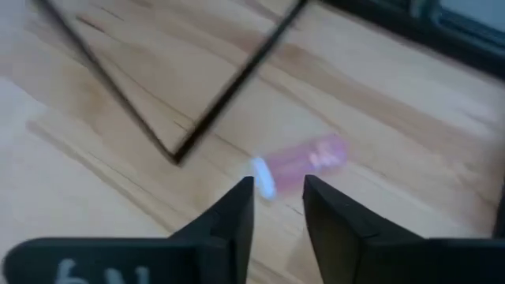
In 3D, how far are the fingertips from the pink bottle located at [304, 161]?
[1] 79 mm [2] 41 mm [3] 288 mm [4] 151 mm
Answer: 1
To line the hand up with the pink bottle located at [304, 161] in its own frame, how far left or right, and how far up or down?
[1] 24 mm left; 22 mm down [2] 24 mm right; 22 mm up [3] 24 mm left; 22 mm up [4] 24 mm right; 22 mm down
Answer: 4
